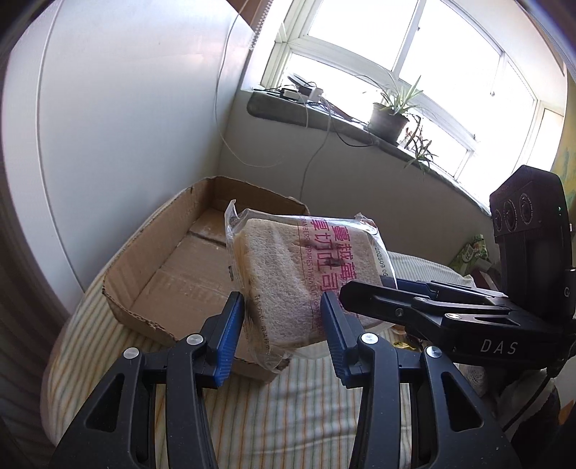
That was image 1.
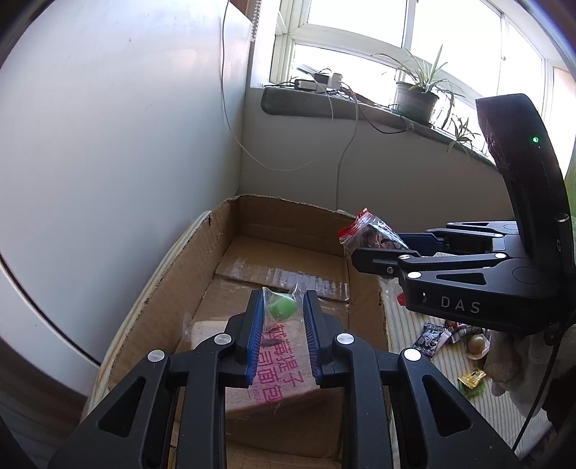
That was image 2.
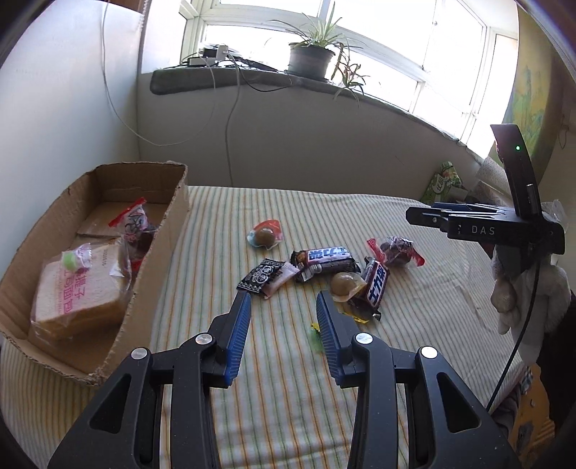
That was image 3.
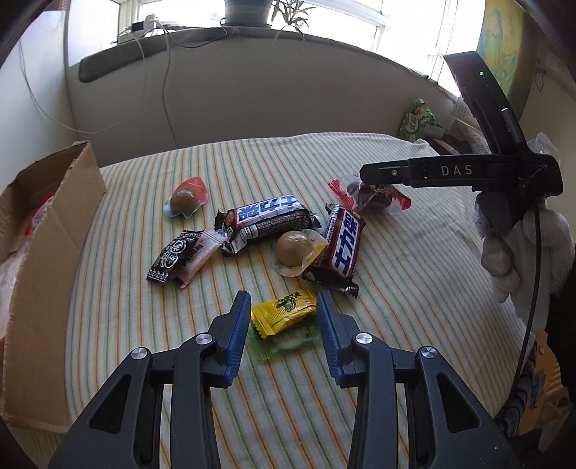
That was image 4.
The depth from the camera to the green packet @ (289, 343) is 119 millimeters.
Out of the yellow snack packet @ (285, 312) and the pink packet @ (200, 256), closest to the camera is the yellow snack packet.
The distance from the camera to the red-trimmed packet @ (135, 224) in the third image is 191 millimeters.
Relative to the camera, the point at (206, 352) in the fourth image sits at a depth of 69 millimeters.
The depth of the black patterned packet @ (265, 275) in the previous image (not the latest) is 210 millimeters.
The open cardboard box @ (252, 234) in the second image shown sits 295 millimeters from the camera.
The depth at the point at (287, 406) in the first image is 165 millimeters.
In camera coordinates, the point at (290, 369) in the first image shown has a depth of 197 millimeters.
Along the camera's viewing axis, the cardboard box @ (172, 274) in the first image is 237 millimeters out.
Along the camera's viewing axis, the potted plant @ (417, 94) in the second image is 454 millimeters out.
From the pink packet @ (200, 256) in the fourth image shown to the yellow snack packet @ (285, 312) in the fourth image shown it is 70 millimeters.
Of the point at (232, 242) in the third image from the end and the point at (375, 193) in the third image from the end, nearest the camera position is the point at (232, 242) in the third image from the end.
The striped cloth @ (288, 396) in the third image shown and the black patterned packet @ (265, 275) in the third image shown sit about 113 millimeters from each other.
